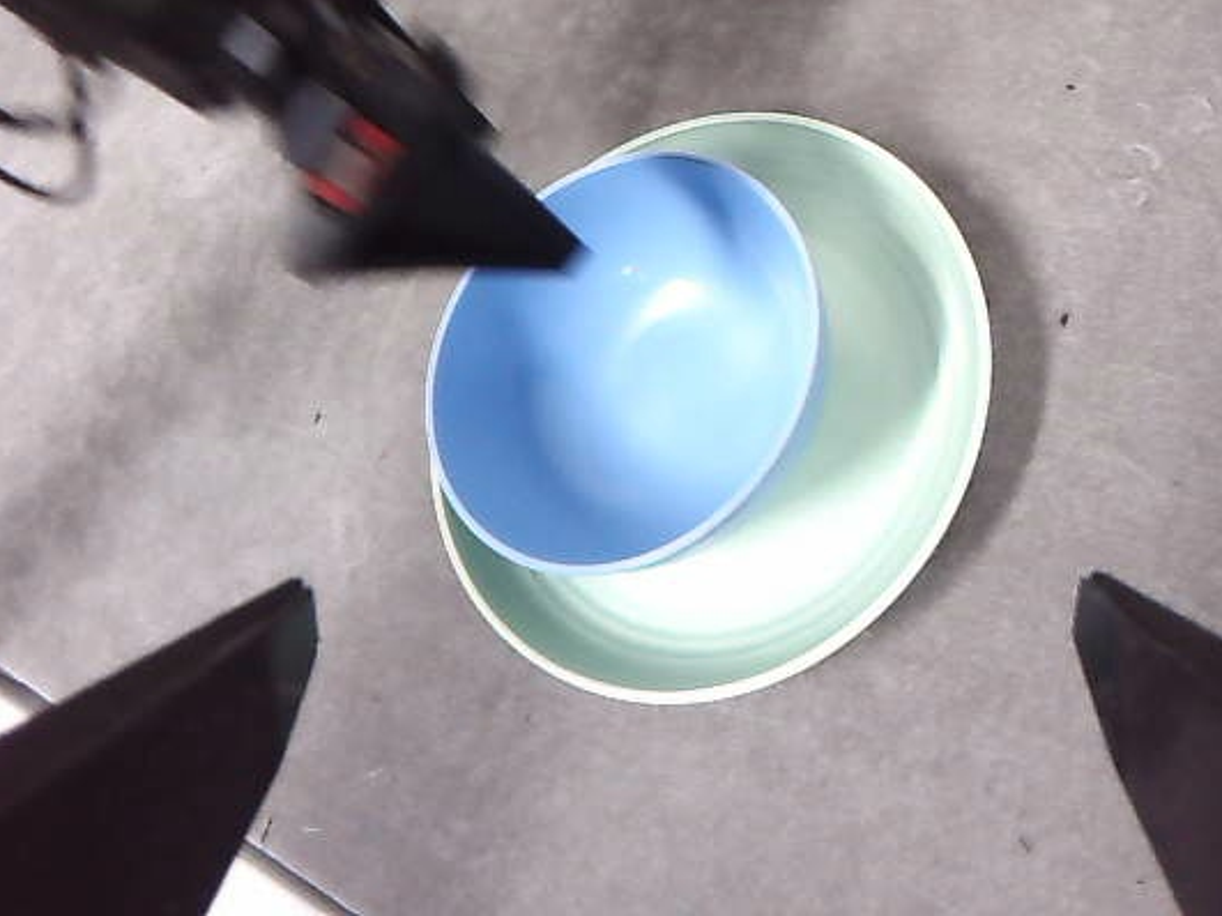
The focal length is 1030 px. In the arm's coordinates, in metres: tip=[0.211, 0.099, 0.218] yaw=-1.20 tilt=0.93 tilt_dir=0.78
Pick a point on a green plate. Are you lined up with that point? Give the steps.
Green plate: at (751, 606)
Where the gripper would land if lowered straight down: (1038, 763)
Error right in the image ≈ -0.081 m
Error up in the image ≈ 0.049 m
Image right, in the arm's axes = (cos(yaw), sin(yaw)) = (cos(-1.20), sin(-1.20)) = (0.362, -0.932)
Image up, in the arm's axes = (-sin(yaw), cos(yaw)) = (0.932, 0.362)
Move = error right × image right + error up × image up = -0.081 × (0.362, -0.932) + 0.049 × (0.932, 0.362) = (0.016, 0.093) m
Target = tip + move = (0.211, 0.099) + (0.016, 0.093) = (0.227, 0.192) m
Distance to move = √(0.016² + 0.093²) = 0.094 m
Lined up (within 0.02 m)? 0.094 ≥ 0.02, so no
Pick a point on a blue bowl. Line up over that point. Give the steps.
Blue bowl: at (617, 397)
Where the gripper would land if lowered straight down: (1038, 763)
Error right in the image ≈ -0.128 m
Error up in the image ≈ 0.126 m
Image right, in the arm's axes = (cos(yaw), sin(yaw)) = (cos(-1.20), sin(-1.20)) = (0.362, -0.932)
Image up, in the arm's axes = (-sin(yaw), cos(yaw)) = (0.932, 0.362)
Move = error right × image right + error up × image up = -0.128 × (0.362, -0.932) + 0.126 × (0.932, 0.362) = (0.071, 0.165) m
Target = tip + move = (0.211, 0.099) + (0.071, 0.165) = (0.282, 0.264) m
Distance to move = √(0.071² + 0.165²) = 0.180 m
Lined up already (within 0.02 m)? 0.180 ≥ 0.02, so no
